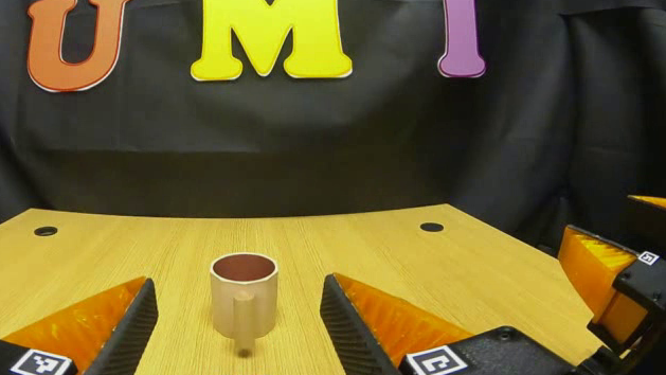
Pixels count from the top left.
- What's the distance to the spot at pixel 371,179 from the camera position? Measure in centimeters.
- Its depth is about 77.7 centimeters.
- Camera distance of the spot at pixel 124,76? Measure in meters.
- Roughly 0.575 meters from the viewpoint.
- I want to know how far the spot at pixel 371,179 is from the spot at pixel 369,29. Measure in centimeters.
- About 38.2 centimeters.
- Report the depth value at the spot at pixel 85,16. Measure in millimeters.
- About 510 millimeters from the camera.
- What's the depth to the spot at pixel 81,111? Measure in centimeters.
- About 56.2 centimeters from the camera.
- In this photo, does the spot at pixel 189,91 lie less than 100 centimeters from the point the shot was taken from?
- Yes.
